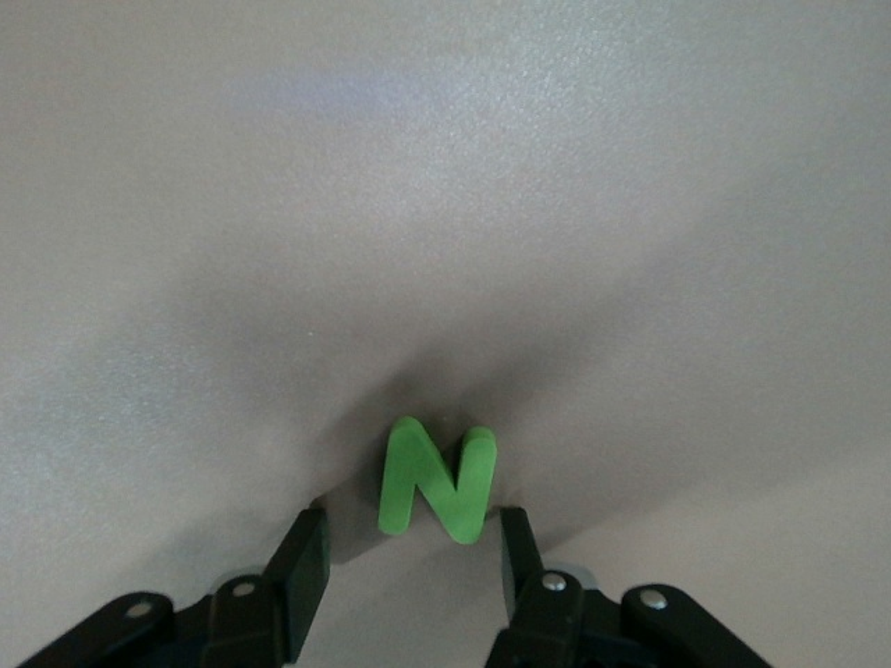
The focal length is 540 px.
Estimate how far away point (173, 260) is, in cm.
14.1
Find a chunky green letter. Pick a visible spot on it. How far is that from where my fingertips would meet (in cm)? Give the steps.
Where the fingertips would meet: at (412, 532), depth ≈ 16.4 cm
Chunky green letter: at (415, 465), depth ≈ 14.6 cm
Forward = object depth − fingertip depth = 14.6 − 16.4 = -1.8 cm
Right of the fingertips ≈ 0.2 cm
Down from the fingertips ≈ -2.5 cm
Distance = √(forward² + right² + down²) = √((-1.8)² + 0.2² + (-2.5)²) = 3.1 cm
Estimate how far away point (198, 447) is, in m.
0.151
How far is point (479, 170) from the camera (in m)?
0.138
